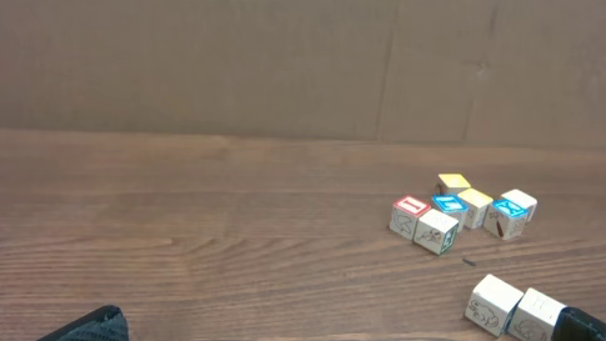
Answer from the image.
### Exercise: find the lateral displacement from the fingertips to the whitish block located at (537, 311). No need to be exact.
154 mm to the right.

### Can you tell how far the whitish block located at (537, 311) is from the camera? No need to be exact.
About 302 mm.

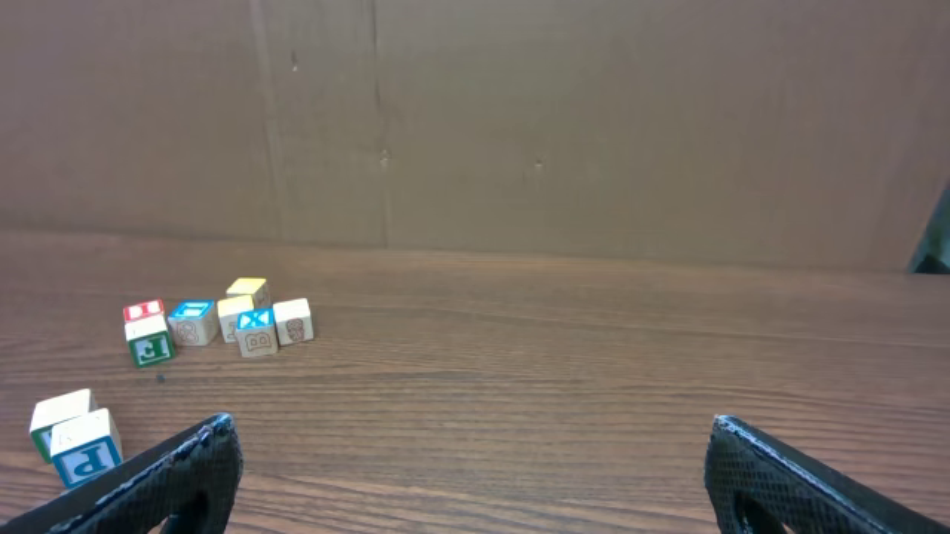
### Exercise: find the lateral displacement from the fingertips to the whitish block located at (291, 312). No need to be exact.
165 mm to the left.

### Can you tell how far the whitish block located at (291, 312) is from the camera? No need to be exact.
About 437 mm.

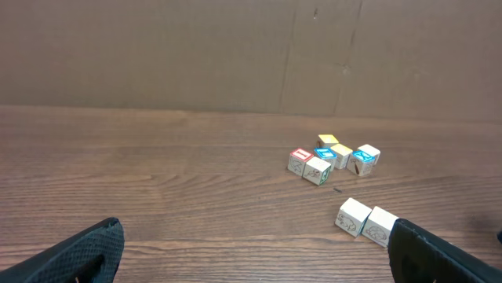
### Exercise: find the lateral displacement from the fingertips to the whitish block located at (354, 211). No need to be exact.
128 mm to the right.

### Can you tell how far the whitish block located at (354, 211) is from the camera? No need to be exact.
About 314 mm.

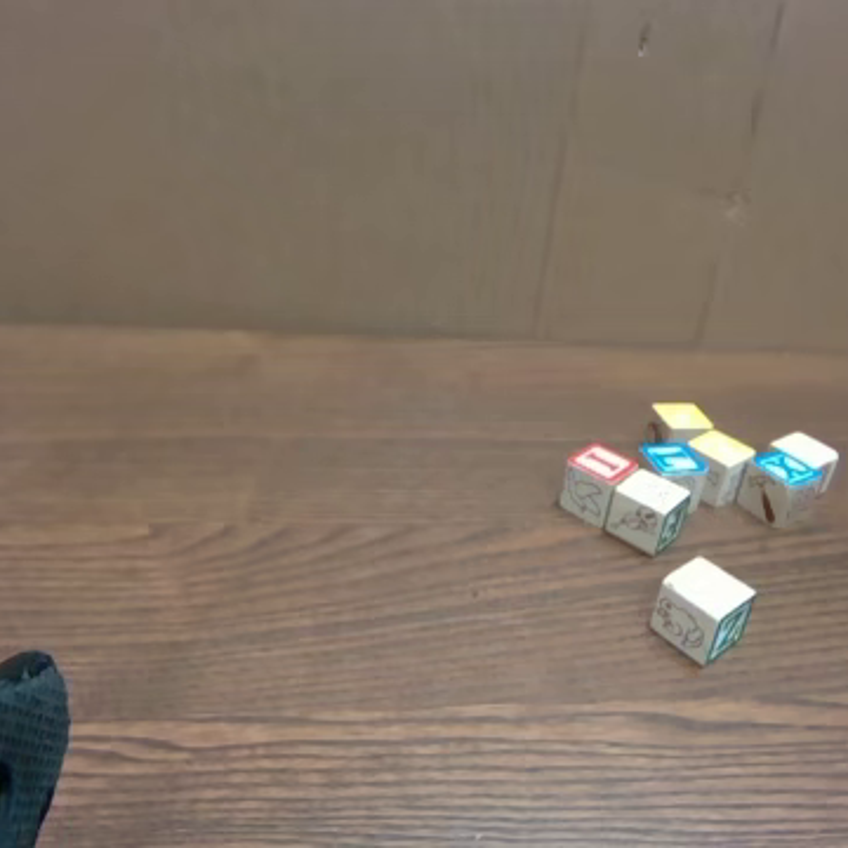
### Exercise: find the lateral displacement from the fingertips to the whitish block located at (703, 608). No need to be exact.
108 mm to the right.

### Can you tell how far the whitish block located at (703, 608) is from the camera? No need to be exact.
About 327 mm.

